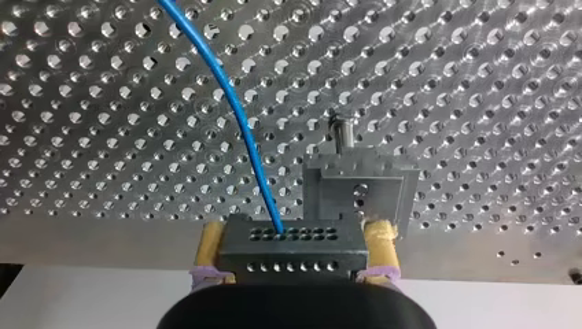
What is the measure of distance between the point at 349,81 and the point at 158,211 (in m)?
0.184

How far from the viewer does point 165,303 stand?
1.354ft

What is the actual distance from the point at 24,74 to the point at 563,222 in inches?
15.42

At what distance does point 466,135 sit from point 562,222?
0.119 metres

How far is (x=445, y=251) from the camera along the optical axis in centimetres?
34.1

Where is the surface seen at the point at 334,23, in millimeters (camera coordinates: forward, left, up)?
(231, -23, 85)

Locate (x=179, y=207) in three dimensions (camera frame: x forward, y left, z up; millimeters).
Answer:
(327, 90, -25)

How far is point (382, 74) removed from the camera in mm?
248

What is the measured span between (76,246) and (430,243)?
302 millimetres

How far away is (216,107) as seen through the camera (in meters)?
0.269

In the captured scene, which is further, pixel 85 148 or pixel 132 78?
pixel 85 148

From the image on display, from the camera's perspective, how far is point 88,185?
317mm

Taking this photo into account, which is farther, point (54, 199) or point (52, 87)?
point (54, 199)

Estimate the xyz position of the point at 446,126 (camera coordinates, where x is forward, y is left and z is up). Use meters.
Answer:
(0.268, -0.100, 0.032)

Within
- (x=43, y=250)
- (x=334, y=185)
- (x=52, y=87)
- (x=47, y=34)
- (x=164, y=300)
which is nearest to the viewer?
(x=334, y=185)

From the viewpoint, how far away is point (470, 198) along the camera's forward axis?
0.305 meters

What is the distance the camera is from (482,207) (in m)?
0.311

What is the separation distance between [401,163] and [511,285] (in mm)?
274

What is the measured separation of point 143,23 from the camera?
0.780 feet

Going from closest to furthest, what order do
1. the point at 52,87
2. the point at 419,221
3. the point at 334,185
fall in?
the point at 334,185, the point at 52,87, the point at 419,221

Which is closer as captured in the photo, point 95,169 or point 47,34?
point 47,34

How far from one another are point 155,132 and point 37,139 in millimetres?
85

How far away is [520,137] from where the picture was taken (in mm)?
271
